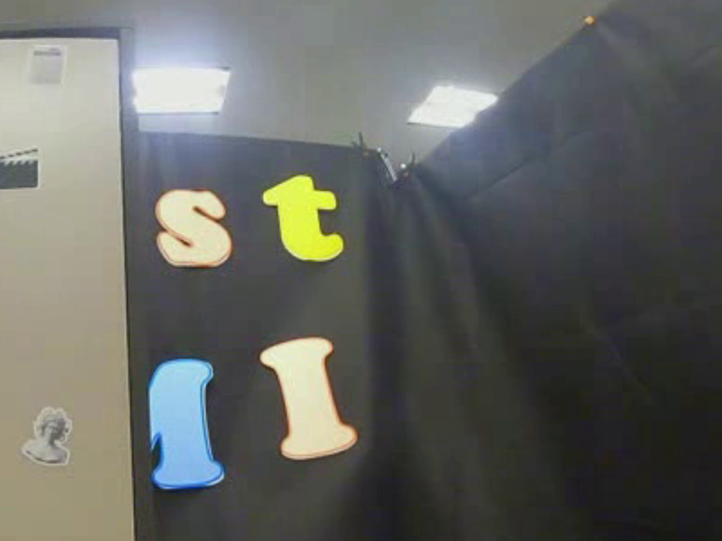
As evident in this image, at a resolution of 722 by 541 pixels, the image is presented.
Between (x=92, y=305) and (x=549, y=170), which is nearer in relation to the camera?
(x=92, y=305)

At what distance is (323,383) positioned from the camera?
1319 mm

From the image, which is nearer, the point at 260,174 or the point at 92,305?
the point at 92,305

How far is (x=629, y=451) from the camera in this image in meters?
0.839

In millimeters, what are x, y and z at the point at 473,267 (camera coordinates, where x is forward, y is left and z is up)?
(1306, -258, 13)

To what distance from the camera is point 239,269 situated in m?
1.401

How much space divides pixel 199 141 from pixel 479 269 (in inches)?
33.54

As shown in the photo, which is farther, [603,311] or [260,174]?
[260,174]

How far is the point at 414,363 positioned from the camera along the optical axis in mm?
1325

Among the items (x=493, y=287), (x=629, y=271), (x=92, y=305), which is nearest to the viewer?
(x=92, y=305)

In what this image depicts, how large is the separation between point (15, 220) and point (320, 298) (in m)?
0.989

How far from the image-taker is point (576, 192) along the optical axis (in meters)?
1.036

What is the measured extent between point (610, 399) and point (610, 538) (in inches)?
9.91

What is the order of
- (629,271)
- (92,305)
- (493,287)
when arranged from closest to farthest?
(92,305) → (629,271) → (493,287)

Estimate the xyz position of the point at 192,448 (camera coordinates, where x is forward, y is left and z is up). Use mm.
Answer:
(1140, 346, -428)

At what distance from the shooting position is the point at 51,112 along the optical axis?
0.541 metres

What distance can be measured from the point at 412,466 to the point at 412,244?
0.628 m

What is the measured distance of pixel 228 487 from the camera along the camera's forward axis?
1125 millimetres

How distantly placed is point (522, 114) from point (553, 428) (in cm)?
69.6

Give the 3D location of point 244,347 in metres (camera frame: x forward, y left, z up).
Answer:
(1.301, 0.265, -0.199)

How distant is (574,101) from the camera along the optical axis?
1.038 m

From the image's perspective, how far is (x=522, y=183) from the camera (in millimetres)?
1180

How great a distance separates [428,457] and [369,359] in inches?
12.48
